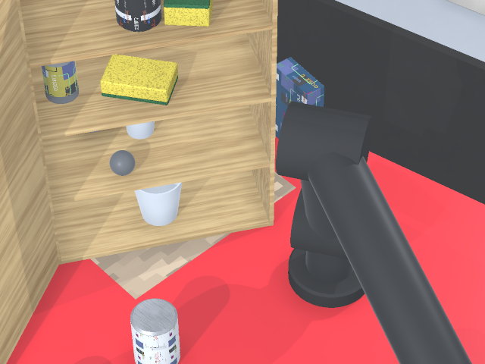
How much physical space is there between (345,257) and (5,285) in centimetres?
54.3

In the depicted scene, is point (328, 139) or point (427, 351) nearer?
point (427, 351)

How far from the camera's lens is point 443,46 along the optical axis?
2456 mm

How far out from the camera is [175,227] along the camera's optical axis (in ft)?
7.550

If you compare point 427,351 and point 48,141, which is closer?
point 427,351

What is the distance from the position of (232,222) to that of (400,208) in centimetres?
30.4

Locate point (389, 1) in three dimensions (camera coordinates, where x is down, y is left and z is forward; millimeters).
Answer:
(-565, -463, 4098)

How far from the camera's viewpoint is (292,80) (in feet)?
7.623

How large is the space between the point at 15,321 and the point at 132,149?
0.354 m

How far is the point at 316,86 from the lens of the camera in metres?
2.312

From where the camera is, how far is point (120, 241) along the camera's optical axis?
2278 millimetres

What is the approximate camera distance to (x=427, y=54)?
2.472 meters

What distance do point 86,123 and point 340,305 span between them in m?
0.520

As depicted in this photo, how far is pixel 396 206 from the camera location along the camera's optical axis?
2.344 m

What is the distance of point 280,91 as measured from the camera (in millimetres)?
2377

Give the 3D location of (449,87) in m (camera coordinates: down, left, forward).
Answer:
(-0.180, -0.394, 2.490)

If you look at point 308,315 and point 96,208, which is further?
point 96,208
